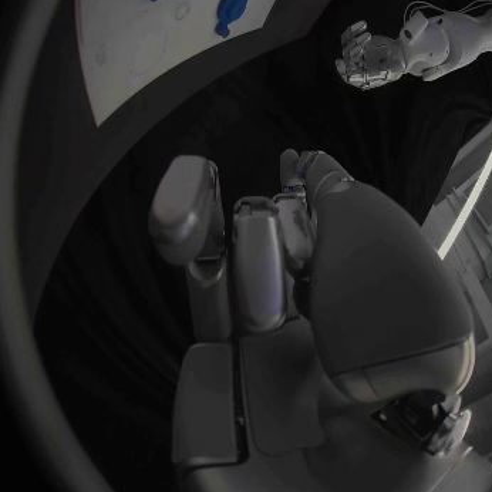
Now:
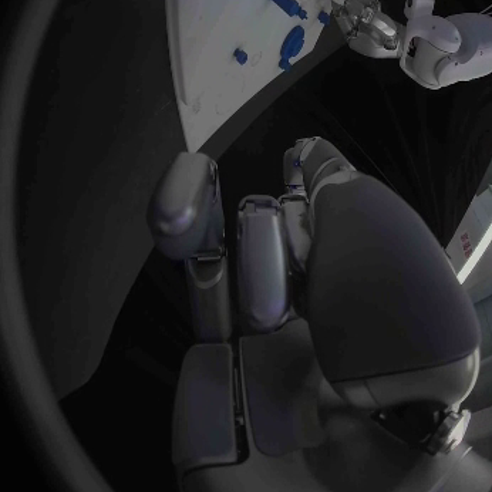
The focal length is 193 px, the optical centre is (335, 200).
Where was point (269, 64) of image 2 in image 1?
[201, 25]
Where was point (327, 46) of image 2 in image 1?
[282, 29]
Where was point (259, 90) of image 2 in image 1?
[191, 58]
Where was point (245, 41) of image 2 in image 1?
out of view
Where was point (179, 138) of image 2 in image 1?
[83, 98]
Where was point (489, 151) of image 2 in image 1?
[449, 159]
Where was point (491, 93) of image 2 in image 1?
[453, 101]
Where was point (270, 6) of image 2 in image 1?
out of view
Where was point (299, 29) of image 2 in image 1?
out of view
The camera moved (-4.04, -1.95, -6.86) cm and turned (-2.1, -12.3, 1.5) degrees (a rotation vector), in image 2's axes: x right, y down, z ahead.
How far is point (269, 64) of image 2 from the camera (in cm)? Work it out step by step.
Match in image 1: (201, 25)
Lens distortion: too large to triangulate
Estimated depth ≈ 31.1 cm
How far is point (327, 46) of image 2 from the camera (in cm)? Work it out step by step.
Match in image 1: (282, 29)
Lens distortion: too large to triangulate
Estimated depth ≈ 57.3 cm
